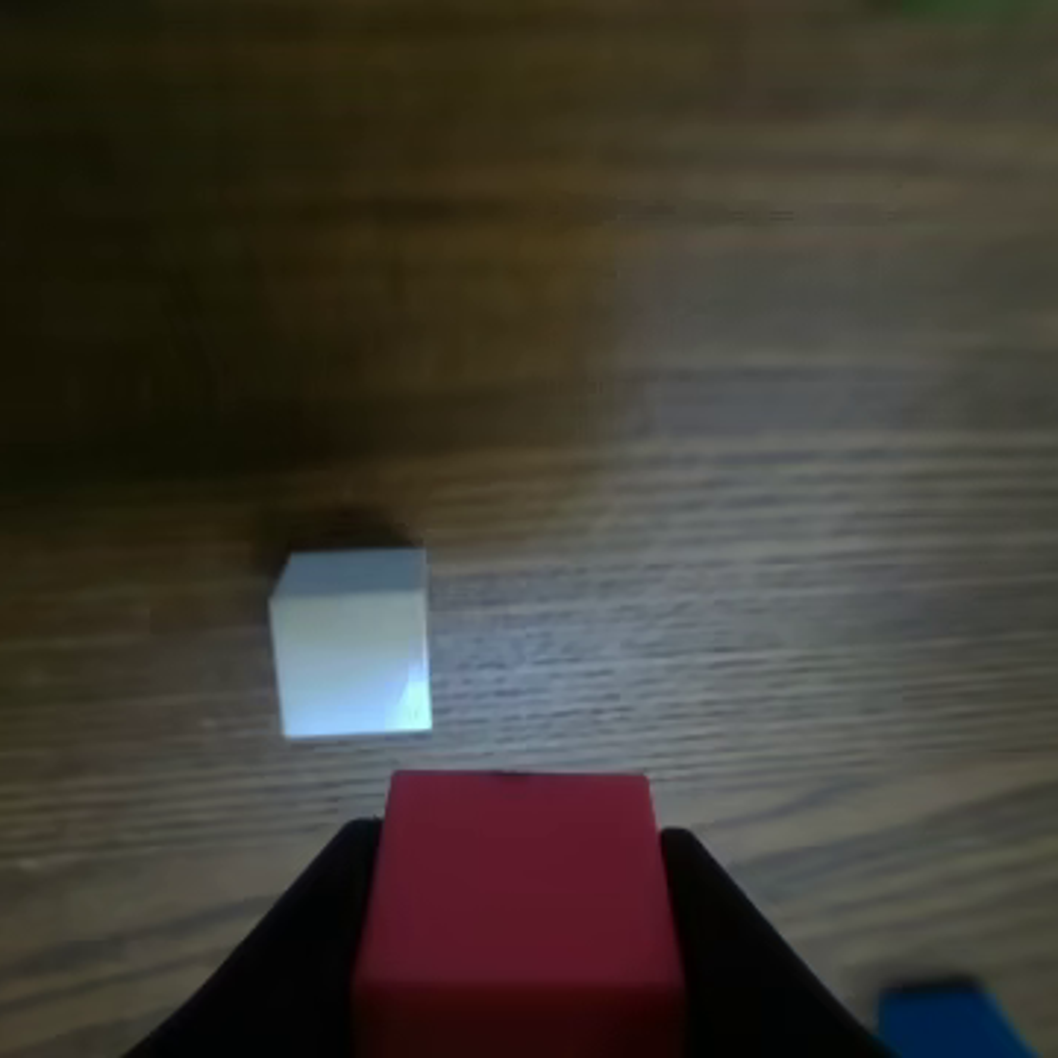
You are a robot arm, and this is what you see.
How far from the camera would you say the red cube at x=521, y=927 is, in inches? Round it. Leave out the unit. 3
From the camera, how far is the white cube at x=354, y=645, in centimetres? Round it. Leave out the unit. 16
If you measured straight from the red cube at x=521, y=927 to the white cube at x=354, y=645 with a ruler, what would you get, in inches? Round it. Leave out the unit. 3
